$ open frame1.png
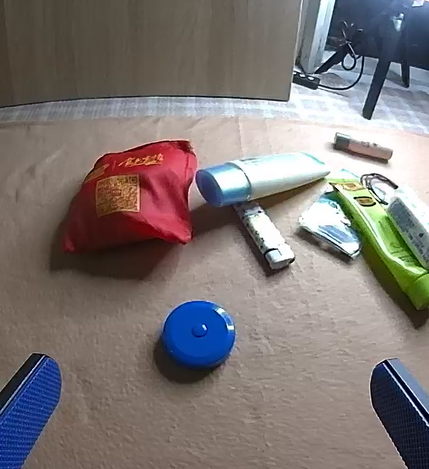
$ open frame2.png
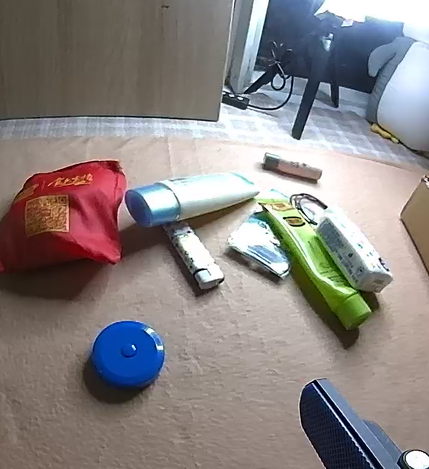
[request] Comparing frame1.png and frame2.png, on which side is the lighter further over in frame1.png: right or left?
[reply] right
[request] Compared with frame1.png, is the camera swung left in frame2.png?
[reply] no
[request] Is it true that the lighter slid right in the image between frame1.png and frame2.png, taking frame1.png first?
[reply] no
